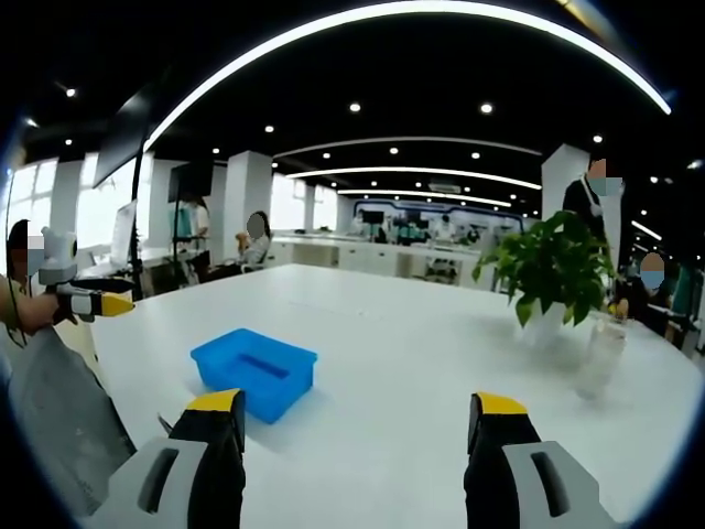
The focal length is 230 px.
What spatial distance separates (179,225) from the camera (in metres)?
1.489

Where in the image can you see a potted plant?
(556, 265)

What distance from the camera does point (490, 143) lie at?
2.821m

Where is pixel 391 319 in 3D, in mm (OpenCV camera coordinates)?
(100, 100, 625)

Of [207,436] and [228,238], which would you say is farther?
[228,238]

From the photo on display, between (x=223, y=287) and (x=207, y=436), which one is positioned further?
(x=223, y=287)

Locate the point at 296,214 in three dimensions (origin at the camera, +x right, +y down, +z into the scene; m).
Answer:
(-1.504, -1.767, 5.705)

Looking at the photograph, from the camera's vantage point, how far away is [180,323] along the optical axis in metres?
0.461

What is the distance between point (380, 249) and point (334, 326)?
240.9cm

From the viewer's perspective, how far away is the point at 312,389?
0.320 m

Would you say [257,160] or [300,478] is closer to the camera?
[300,478]

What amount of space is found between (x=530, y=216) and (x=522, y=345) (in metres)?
5.548

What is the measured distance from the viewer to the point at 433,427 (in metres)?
0.249

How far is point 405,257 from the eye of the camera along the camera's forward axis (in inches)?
130.67

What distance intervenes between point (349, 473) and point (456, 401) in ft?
0.650

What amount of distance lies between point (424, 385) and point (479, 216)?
5441mm

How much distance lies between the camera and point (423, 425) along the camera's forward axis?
25.2cm

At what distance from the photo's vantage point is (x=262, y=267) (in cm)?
230.7
